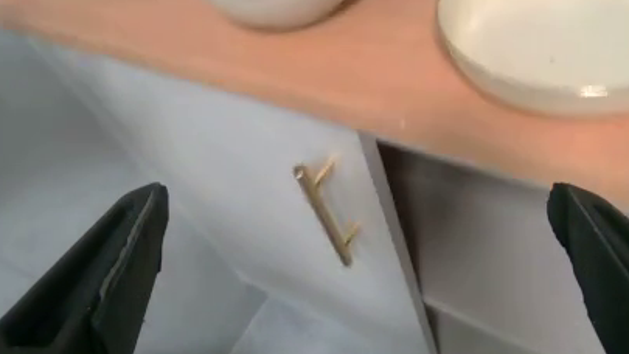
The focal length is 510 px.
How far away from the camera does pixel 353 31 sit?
13.38 inches

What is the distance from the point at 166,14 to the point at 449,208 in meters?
0.401

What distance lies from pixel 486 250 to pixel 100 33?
47.0 cm

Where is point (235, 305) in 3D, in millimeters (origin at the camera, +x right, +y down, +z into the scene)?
(-159, 258, 1019)

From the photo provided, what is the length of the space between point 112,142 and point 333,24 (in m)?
0.418

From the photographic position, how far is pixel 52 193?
62.5 centimetres

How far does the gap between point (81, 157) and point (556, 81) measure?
559 millimetres

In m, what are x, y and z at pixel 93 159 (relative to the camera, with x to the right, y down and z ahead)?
(-0.278, -0.022, 0.654)

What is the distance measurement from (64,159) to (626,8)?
1.929 ft

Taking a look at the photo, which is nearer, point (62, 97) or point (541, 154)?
point (541, 154)

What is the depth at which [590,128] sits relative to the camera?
24.0 cm

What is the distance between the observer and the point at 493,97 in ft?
0.874

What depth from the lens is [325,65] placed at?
1.058ft

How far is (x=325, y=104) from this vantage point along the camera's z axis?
0.983 ft

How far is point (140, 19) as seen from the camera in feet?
1.405

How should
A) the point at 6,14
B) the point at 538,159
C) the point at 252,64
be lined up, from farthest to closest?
the point at 6,14 > the point at 252,64 > the point at 538,159

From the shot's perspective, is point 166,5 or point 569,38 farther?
point 166,5

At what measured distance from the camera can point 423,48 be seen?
1.020 feet

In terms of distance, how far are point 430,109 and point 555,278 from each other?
0.392 m

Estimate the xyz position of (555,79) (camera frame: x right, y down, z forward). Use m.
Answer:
(0.125, -0.050, 0.266)

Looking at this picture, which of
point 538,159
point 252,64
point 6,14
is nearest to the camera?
point 538,159

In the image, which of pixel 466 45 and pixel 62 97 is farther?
pixel 62 97

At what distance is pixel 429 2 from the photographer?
1.121 ft
